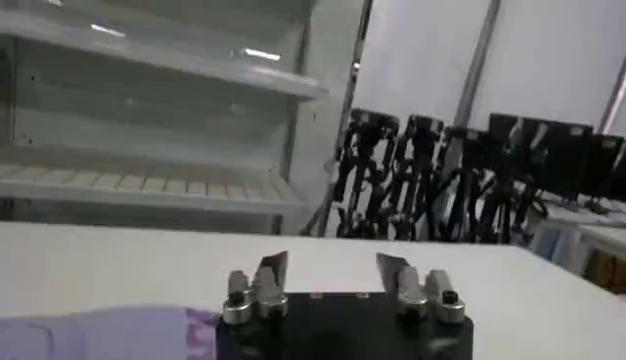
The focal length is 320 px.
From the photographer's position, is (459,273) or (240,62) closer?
(459,273)

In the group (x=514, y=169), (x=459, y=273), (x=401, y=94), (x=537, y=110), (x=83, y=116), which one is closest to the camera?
(x=459, y=273)

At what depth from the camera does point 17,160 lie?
0.89 m

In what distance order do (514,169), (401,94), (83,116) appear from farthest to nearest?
1. (401,94)
2. (514,169)
3. (83,116)

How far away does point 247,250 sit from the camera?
0.51 m

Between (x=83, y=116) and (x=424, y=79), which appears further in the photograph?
(x=424, y=79)

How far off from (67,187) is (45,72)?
47.5 cm

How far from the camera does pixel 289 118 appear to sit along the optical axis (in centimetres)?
129.0

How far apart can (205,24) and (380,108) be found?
0.93 meters

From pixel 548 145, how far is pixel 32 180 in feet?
6.81

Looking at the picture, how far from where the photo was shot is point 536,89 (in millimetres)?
2037

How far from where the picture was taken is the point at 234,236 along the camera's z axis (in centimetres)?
55.5

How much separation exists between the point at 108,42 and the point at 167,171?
17.44 inches

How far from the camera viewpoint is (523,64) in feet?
6.39

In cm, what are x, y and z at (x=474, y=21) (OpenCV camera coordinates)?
(87.4, -88.7, 174.1)

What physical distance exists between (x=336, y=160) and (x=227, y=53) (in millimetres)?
627

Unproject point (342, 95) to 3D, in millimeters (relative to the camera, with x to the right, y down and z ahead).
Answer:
(77, -239, 867)

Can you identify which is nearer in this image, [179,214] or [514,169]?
[179,214]

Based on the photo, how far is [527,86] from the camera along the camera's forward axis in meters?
2.01

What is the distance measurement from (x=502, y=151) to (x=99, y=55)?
1515 mm

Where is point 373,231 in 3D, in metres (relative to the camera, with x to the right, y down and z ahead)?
(0.221, 0.176, 1.207)

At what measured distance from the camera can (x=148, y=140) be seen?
1151 millimetres

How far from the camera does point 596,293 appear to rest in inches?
24.55
